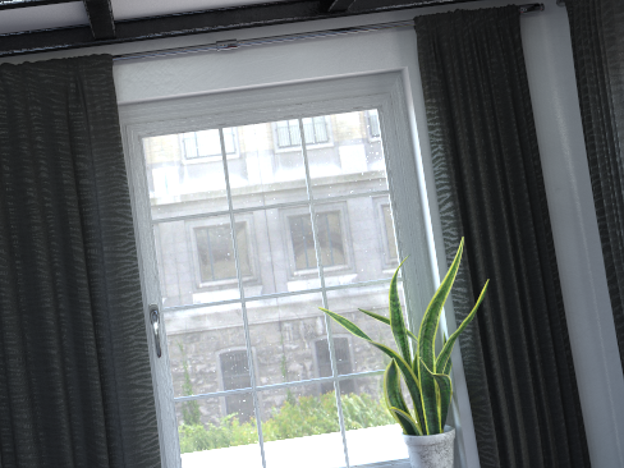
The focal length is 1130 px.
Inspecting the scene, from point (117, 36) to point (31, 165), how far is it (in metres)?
0.59

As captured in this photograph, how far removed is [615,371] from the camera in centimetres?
452

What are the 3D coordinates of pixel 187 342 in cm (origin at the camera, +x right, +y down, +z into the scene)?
(-48, 41, 443)

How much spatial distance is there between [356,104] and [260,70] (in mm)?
424

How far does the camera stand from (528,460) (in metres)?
4.39

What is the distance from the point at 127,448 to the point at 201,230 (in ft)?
2.83

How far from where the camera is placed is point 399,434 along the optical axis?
4.55 m

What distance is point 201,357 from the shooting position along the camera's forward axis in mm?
4438

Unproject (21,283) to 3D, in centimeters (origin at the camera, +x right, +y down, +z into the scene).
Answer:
(-106, 18, 412)

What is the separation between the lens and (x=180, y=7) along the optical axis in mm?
4088

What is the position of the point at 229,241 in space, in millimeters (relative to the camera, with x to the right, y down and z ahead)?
(-323, 27, 4453)

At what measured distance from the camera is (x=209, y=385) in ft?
14.6

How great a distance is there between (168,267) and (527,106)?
1506 mm

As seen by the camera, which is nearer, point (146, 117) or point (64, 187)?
point (64, 187)

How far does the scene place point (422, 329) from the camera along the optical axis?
13.8 feet

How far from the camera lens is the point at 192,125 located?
4.40 meters

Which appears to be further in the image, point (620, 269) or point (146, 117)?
point (146, 117)

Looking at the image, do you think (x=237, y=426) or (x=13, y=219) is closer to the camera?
(x=13, y=219)

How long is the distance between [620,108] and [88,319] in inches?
78.2

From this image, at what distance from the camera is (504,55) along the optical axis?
437 centimetres

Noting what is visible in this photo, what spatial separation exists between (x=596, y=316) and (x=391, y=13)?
1.39m
